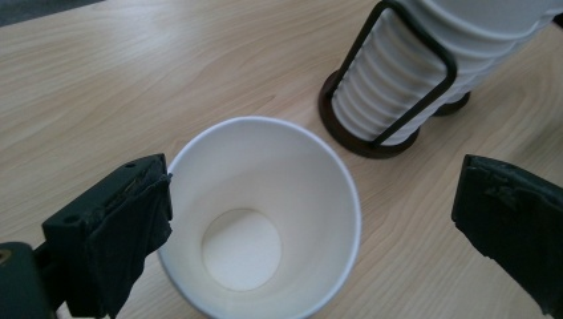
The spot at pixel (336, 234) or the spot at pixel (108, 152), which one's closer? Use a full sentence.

In the depth comparison of the spot at pixel (108, 152) and the spot at pixel (336, 234), the closer one is the spot at pixel (336, 234).

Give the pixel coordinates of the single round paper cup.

(260, 219)

